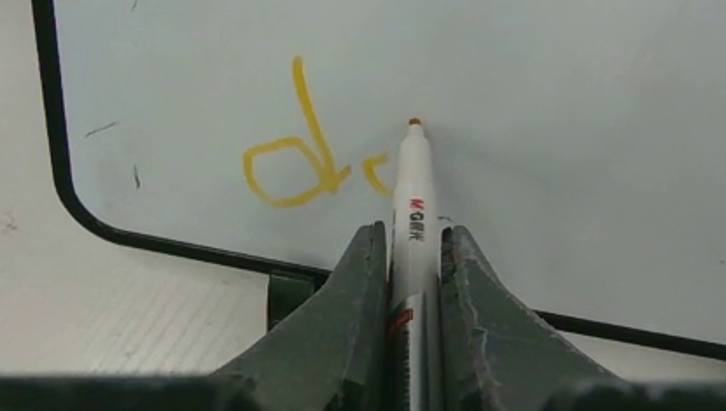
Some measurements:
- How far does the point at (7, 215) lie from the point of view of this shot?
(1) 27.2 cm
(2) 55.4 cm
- 1
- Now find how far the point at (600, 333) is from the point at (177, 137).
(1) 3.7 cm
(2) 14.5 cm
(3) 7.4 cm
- 2
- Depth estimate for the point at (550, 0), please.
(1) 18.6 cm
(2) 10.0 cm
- 1
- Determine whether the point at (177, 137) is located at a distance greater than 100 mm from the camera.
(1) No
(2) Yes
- 2
